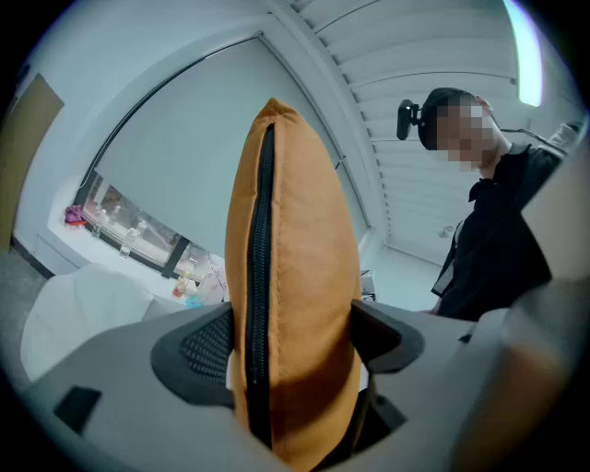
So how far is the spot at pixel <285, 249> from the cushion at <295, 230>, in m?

Around 0.014 metres.

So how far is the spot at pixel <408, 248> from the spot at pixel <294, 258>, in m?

Around 4.123 metres.

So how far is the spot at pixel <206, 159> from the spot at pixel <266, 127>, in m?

Around 1.080 metres.

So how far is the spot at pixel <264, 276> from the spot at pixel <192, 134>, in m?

Around 1.215 metres.

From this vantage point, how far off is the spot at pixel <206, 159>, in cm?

Around 84.5 centimetres.

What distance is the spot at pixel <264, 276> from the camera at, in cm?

Around 7.7 centimetres.

